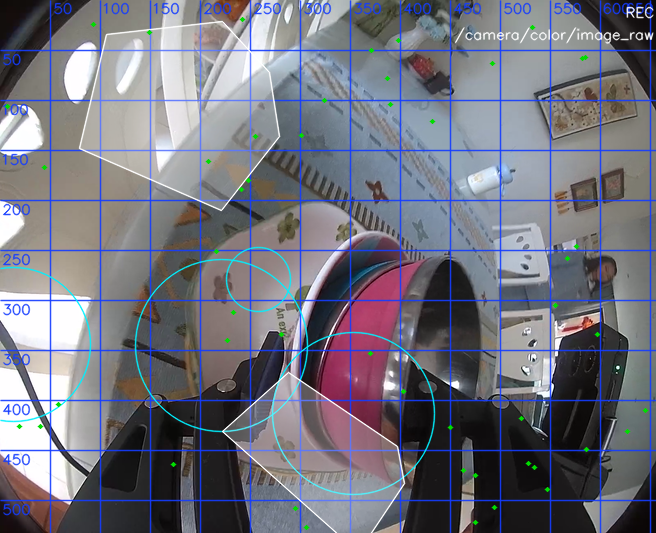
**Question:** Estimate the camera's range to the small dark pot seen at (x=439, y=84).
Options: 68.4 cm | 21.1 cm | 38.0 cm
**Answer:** 68.4 cm

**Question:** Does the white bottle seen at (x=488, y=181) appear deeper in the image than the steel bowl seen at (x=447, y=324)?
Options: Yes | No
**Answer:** Yes

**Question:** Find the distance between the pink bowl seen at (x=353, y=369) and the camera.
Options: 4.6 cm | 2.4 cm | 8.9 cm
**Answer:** 8.9 cm

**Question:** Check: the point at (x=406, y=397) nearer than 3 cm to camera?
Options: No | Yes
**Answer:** No

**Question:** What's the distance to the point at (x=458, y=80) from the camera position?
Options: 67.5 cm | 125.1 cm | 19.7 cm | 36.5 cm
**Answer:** 67.5 cm

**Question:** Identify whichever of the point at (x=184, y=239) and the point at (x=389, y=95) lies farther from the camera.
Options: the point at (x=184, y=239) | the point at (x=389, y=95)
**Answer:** the point at (x=389, y=95)

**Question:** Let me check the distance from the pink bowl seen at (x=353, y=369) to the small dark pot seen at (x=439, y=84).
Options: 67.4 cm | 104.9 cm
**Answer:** 104.9 cm

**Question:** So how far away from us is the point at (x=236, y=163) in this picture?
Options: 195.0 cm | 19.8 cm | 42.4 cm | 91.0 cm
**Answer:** 19.8 cm

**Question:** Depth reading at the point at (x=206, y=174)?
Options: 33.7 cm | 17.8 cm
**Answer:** 17.8 cm

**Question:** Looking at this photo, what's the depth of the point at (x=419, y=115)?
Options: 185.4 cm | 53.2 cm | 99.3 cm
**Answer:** 53.2 cm

